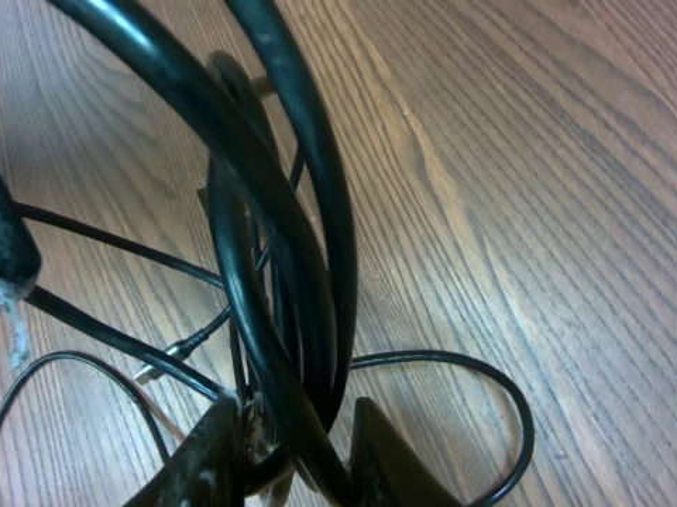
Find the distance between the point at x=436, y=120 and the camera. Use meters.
Close to 0.286 m.
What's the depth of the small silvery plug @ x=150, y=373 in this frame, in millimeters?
About 281 mm from the camera.
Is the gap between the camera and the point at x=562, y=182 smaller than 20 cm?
no
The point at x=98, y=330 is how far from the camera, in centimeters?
It's roughly 28.8 cm from the lens.
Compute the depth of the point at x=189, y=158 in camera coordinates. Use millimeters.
It's about 313 mm away.
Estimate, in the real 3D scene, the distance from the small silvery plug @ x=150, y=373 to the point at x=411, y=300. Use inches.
approx 6.6 in
